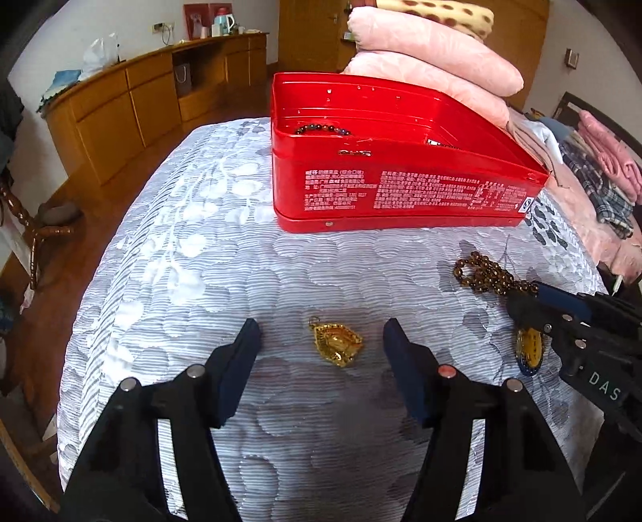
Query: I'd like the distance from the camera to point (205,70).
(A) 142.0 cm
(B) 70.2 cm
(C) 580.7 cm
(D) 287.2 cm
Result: A
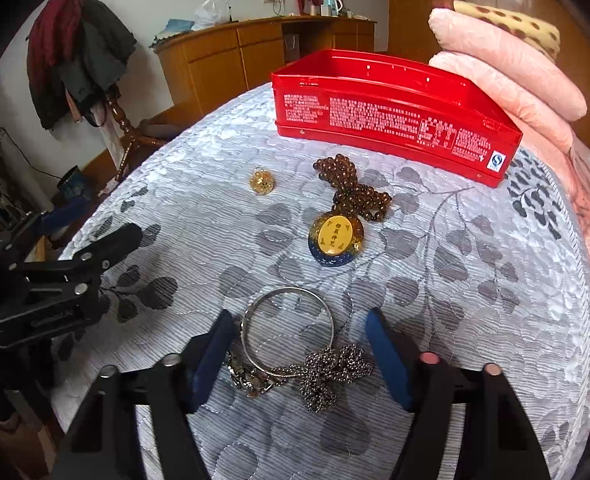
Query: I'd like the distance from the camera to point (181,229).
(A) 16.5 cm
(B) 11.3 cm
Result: A
